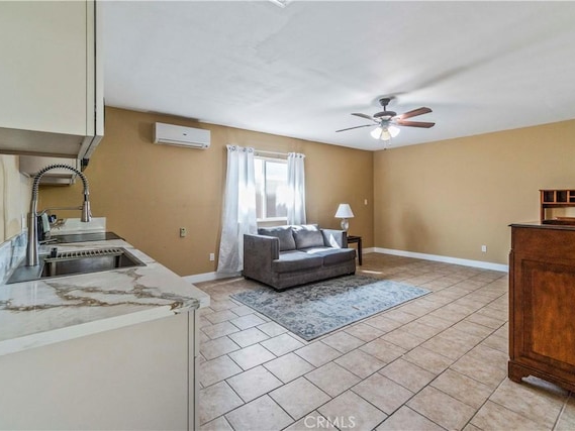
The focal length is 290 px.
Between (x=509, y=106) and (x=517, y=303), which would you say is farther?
(x=509, y=106)

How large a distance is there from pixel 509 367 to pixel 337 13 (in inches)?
105

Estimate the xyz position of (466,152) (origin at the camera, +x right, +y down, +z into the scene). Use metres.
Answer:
(3.34, -1.17, 5.31)

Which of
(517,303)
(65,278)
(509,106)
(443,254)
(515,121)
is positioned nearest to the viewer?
(65,278)

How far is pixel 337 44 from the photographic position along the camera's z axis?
7.40ft

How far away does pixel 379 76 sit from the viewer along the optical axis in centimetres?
280

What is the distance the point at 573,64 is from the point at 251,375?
3767 mm

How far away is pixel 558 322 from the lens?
1.76 m

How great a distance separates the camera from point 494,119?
4.22m

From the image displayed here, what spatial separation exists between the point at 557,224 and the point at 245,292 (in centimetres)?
328

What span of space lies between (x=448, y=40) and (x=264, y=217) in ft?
12.2

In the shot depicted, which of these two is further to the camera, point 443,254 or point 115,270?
point 443,254

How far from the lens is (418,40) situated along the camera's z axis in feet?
7.17

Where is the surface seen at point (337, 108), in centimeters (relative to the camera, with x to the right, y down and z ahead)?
(65, -140, 377)

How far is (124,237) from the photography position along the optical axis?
152 inches

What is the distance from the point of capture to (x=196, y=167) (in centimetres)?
440

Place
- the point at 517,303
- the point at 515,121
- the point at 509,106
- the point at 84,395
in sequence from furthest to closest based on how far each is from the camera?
1. the point at 515,121
2. the point at 509,106
3. the point at 517,303
4. the point at 84,395

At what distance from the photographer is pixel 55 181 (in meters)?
2.83

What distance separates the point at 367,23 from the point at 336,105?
1.67 metres

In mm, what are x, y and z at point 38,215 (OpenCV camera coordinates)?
(-2012, 1, 2403)

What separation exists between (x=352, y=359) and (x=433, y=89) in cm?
285

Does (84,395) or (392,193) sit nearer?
(84,395)

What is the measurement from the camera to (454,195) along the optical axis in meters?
5.52
